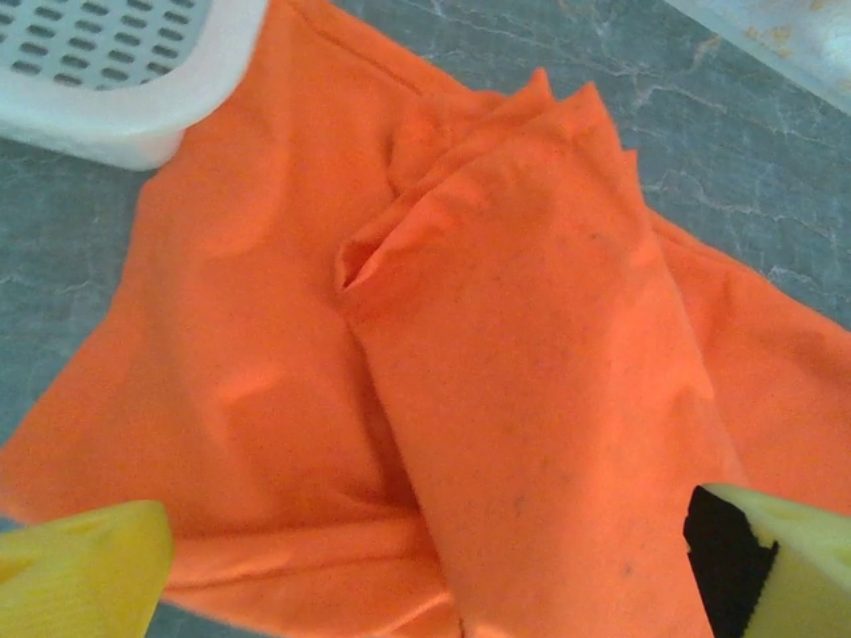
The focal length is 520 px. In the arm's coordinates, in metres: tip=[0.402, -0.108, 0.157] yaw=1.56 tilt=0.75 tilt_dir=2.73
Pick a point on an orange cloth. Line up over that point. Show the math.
Orange cloth: at (423, 384)
Going straight down, the gripper lands at: (322, 475)
Error right in the image ~ 0.037 m
Error up in the image ~ 0.035 m
Image right, in the arm's axes = (cos(yaw), sin(yaw)) = (cos(1.56), sin(1.56)) = (0.011, 1.000)
Image up, in the arm's axes = (-sin(yaw), cos(yaw)) = (-1.000, 0.011)
Move = error right * image right + error up * image up = 0.037 * (0.011, 1.000) + 0.035 * (-1.000, 0.011) = (-0.035, 0.037) m
Goal = tip + move = (0.402, -0.108) + (-0.035, 0.037) = (0.367, -0.071) m
Length of the move = sqrt((-0.035)**2 + 0.037**2) = 0.051 m
Lined up already (within 0.02 m)? 0.051 >= 0.02, so no
